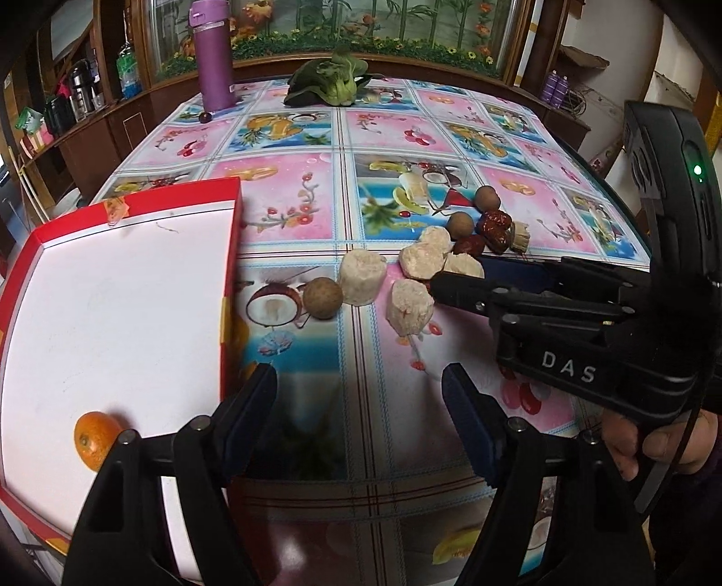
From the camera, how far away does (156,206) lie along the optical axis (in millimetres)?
175

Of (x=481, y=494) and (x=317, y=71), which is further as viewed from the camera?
(x=317, y=71)

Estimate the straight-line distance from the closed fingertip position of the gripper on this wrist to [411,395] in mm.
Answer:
32

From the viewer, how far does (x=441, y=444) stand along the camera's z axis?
12.0 centimetres

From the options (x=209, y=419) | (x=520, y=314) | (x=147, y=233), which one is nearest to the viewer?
(x=209, y=419)

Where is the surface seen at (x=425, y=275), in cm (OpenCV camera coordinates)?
(4.0, -1.3, 16.4)

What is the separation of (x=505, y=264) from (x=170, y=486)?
22.4 cm

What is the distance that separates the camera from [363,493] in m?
0.105

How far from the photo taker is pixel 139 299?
5.55 inches

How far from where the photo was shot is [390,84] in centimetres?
42.9

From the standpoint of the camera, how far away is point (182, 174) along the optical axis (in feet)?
0.768

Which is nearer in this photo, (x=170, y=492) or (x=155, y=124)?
(x=170, y=492)

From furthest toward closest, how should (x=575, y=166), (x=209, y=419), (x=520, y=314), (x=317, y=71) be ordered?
(x=575, y=166) → (x=317, y=71) → (x=520, y=314) → (x=209, y=419)

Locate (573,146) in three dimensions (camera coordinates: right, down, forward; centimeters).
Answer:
(128.1, -89.8, 108.7)

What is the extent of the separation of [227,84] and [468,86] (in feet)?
3.921

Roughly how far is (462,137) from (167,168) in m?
0.388

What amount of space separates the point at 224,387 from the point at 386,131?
0.330m

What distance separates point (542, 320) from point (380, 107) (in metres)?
0.419

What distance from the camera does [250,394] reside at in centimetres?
8.7

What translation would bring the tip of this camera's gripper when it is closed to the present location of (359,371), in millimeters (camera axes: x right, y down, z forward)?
(1, 3, 9)

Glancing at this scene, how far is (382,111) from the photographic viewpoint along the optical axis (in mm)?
351

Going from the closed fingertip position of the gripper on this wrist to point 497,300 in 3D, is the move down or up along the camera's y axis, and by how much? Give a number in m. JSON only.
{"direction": "up", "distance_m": 0.033}

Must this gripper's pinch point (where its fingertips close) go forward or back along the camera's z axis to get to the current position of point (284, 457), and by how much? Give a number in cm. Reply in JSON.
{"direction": "back", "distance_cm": 1.9}

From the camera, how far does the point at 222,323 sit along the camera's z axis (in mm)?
115

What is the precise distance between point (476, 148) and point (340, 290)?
30.4 cm

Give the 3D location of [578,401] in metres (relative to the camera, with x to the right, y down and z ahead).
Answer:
(0.147, 0.070, 0.132)
